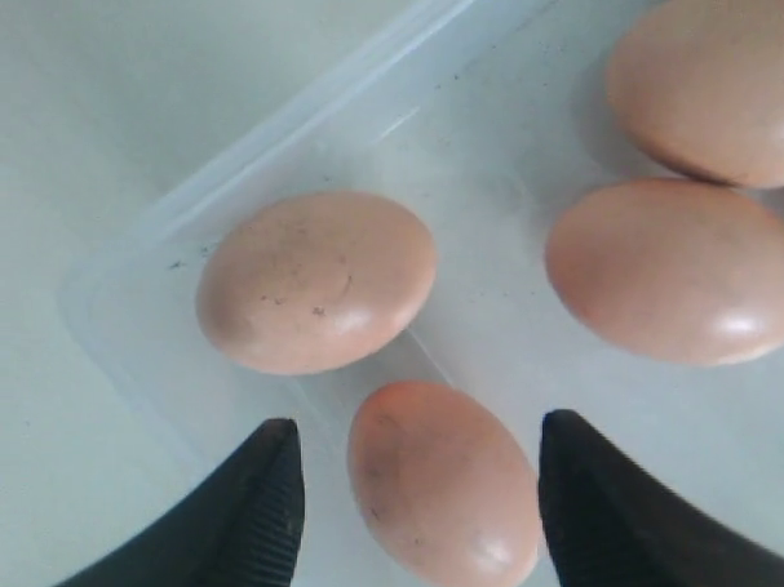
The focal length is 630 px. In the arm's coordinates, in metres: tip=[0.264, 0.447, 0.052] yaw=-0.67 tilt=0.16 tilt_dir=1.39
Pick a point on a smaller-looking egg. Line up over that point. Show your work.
Smaller-looking egg: at (323, 276)
Spot straight below the gripper: (425, 405)
Gap right in the picture ≈ -0.023 m
Gap up in the picture ≈ 0.030 m
Picture right, in the arm's axes = (cos(yaw), sin(yaw)) = (cos(-0.67), sin(-0.67)) = (0.784, -0.621)
Picture up, in the arm's axes = (-sin(yaw), cos(yaw)) = (0.621, 0.784)
Move = gap right × picture right + gap up × picture up = -0.023 × (0.784, -0.621) + 0.030 × (0.621, 0.784) = (0.001, 0.038) m
Target = tip + move = (0.264, 0.447) + (0.001, 0.038) = (0.265, 0.485) m
Length of the move = √(0.001² + 0.038²) = 0.038 m
Lined up already (within 0.02 m)? 0.038 ≥ 0.02, so no
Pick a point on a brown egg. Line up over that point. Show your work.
Brown egg: at (681, 271)
Spot straight below the gripper: (425, 405)
Gap right in the picture ≈ 0.053 m
Gap up in the picture ≈ 0.034 m
Picture right, in the arm's axes = (cos(yaw), sin(yaw)) = (cos(-0.67), sin(-0.67)) = (0.784, -0.621)
Picture up, in the arm's axes = (-sin(yaw), cos(yaw)) = (0.621, 0.784)
Move = gap right × picture right + gap up × picture up = 0.053 × (0.784, -0.621) + 0.034 × (0.621, 0.784) = (0.063, -0.006) m
Target = tip + move = (0.264, 0.447) + (0.063, -0.006) = (0.327, 0.441) m
Length of the move = √(0.063² + (-0.006)²) = 0.063 m
Lined up already (within 0.02 m)? 0.063 ≥ 0.02, so no
